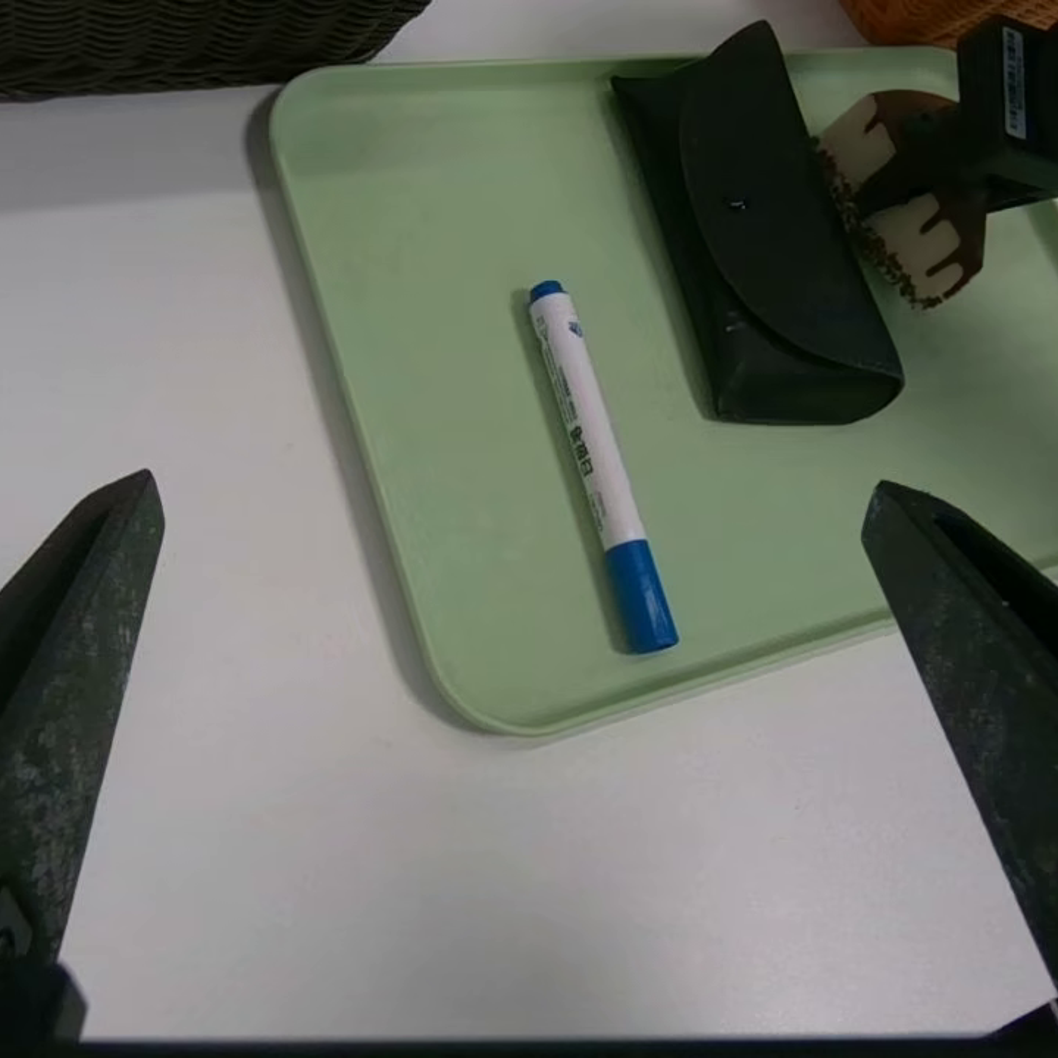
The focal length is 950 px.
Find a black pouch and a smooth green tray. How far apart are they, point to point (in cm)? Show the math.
Black pouch: pixel (781, 303), depth ≈ 36.4 cm
Smooth green tray: pixel (460, 185), depth ≈ 38.3 cm
Gap in the image plane ≈ 13.3 cm
Depth gap = 38.3 - 36.4 = 1.9 cm
Total distance = sqrt(gap in the image plane^2 + depth gap^2) = sqrt(13.3^2 + 1.9^2) = 13.4 cm
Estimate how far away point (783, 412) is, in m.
0.375
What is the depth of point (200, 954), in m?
0.269
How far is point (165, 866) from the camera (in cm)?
27.5
